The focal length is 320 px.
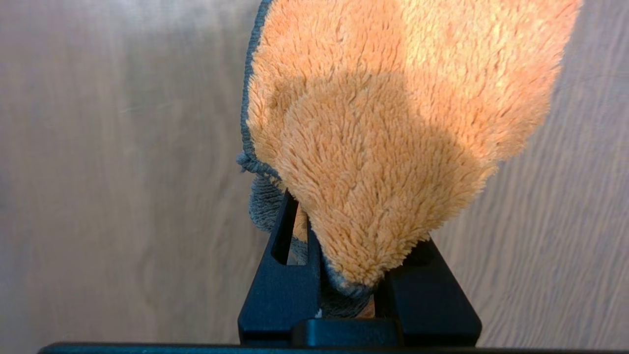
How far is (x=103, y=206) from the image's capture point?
25.7 cm

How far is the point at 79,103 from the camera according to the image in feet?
0.759

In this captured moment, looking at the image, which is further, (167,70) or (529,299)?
(529,299)

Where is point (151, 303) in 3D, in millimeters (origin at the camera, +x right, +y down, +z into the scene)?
(-149, 118, 286)

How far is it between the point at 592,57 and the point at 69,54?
36.7cm

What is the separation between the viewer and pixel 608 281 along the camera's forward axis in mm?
265

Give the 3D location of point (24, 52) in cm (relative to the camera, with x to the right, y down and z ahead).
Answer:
(-20.5, -8.7, 22.1)

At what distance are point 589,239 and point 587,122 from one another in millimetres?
100

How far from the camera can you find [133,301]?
28.5 cm

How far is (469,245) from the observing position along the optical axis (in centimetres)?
26.0

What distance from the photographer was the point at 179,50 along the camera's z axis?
21.9 centimetres

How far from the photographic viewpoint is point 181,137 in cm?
23.8

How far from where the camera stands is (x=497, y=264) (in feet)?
0.867

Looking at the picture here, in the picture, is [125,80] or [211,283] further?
[211,283]

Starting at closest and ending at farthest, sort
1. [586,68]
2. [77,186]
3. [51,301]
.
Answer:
[586,68]
[77,186]
[51,301]

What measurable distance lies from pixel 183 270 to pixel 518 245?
0.287 metres

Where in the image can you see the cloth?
[393, 122]

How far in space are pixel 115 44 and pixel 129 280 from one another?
7.73 inches
